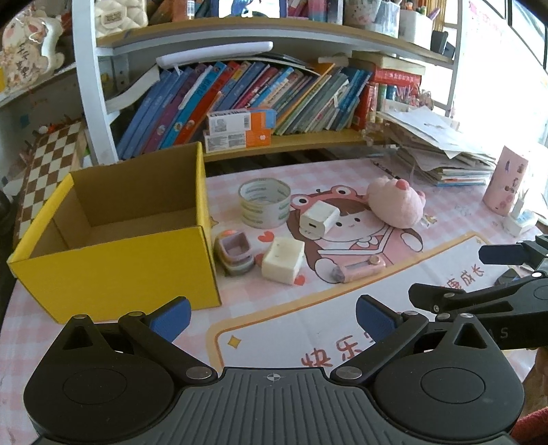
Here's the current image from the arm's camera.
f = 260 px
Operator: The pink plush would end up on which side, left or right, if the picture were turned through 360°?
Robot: right
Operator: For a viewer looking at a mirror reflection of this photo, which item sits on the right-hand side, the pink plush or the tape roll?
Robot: the tape roll
